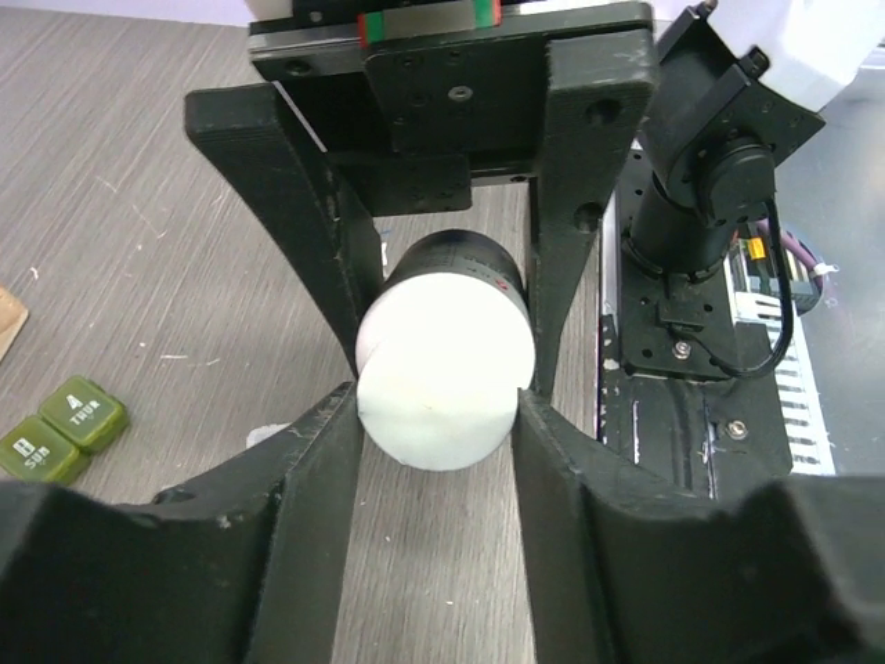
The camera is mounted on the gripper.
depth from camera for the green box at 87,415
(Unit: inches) 11.6in
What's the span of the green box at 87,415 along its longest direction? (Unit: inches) 1.7in
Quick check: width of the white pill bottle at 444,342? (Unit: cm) 4.8cm
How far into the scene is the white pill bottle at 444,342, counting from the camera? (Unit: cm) 12.6cm
